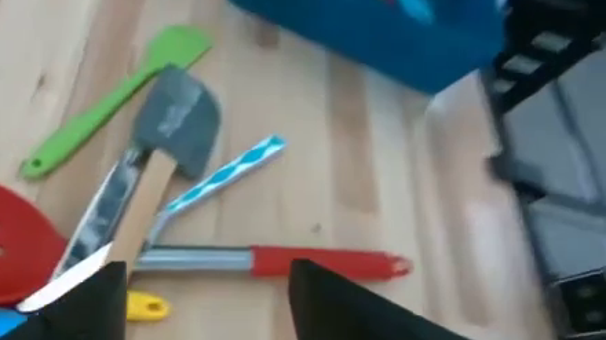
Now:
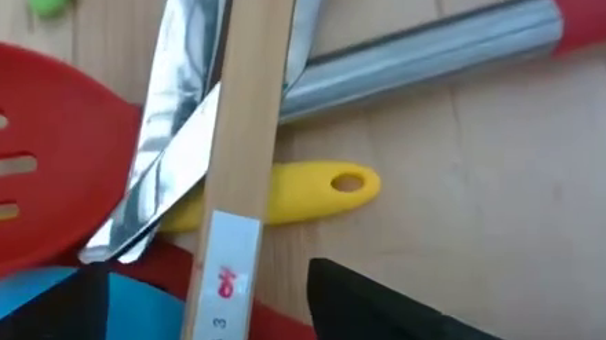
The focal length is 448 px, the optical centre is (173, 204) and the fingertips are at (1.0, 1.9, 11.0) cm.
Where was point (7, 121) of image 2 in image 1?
out of view
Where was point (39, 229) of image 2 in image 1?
out of view
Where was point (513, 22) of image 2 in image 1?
[236, 257]
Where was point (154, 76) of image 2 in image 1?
[83, 231]
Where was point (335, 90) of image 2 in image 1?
[161, 262]
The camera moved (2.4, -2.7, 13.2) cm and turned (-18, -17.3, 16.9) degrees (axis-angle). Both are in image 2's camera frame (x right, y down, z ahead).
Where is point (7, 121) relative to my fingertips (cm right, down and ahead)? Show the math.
In image 1: out of view, so can't triangulate
Depth: about 13.5 cm
Right of the camera = (x - centre x) * depth / focal length = (7 - 173) * 13.5 / 448 = -5.0 cm
Down from the camera = (y - centre y) * depth / focal length = (121 - 204) * 13.5 / 448 = -2.5 cm
Offset = (right, down, depth) - fingertips = (-5.0, -2.5, 13.5) - (1.0, 1.9, 11.0) = (-6.0, -4.4, 2.5) cm
Would the fingertips close on that exact spot? no
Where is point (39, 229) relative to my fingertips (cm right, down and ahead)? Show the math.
In image 1: out of view, so can't triangulate
Depth: about 12.2 cm
Right of the camera = (x - centre x) * depth / focal length = (39 - 173) * 12.2 / 448 = -3.6 cm
Down from the camera = (y - centre y) * depth / focal length = (229 - 204) * 12.2 / 448 = 0.7 cm
Offset = (right, down, depth) - fingertips = (-3.6, 0.7, 12.2) - (1.0, 1.9, 11.0) = (-4.6, -1.2, 1.2) cm
Would the fingertips close on that exact spot? no
